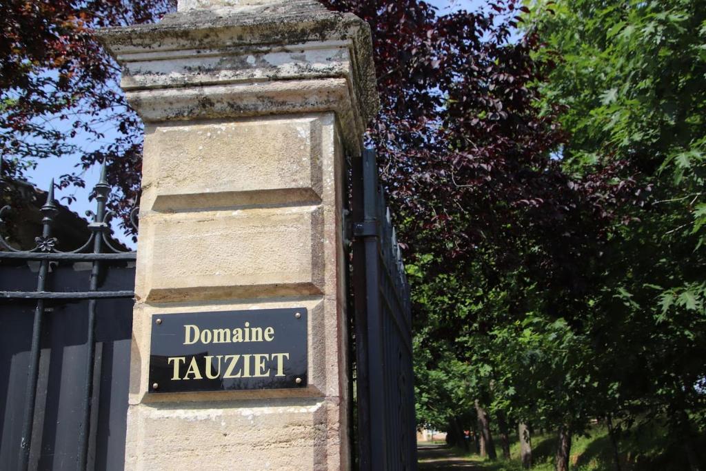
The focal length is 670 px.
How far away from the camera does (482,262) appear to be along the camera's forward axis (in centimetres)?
902

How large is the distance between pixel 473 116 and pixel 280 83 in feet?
17.3

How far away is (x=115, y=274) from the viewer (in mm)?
2740

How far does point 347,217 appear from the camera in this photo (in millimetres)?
2635

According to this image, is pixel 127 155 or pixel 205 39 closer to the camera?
pixel 205 39

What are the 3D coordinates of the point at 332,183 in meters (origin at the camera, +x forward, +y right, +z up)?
(2.41, -0.07, 0.19)

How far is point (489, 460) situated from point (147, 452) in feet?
113

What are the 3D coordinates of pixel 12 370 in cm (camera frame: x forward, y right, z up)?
(264, -134, -53)

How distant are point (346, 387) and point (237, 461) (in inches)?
18.2

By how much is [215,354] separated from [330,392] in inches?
16.0

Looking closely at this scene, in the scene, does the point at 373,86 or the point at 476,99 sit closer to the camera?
the point at 373,86

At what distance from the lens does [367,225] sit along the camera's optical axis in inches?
104

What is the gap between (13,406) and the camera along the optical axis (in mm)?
2605

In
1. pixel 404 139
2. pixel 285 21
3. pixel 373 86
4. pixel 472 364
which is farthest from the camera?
pixel 472 364

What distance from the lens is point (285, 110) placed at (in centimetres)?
249

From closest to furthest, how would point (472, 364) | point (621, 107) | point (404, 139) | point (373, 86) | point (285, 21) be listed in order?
point (285, 21) < point (373, 86) < point (404, 139) < point (621, 107) < point (472, 364)

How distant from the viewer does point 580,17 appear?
38.6 feet

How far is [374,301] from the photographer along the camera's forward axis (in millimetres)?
2520

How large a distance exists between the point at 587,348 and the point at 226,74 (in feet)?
33.1

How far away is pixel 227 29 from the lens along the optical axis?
2.45m

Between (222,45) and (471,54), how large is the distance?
17.1ft

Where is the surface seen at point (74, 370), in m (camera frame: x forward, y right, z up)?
(2.67, -1.11, -0.54)

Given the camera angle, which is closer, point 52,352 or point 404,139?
point 52,352
